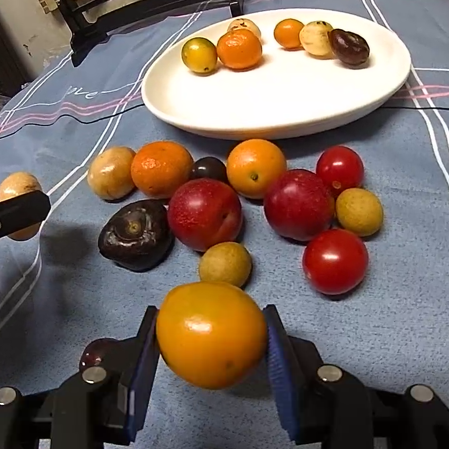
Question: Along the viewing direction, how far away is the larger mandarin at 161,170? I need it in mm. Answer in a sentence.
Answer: I'd say 204 millimeters.

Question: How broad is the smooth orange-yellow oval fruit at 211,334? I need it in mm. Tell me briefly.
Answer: About 37 millimeters.

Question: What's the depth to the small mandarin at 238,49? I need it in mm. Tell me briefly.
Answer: 273 millimeters or so.

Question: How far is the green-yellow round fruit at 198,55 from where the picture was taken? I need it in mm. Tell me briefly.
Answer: Approximately 289 millimeters.

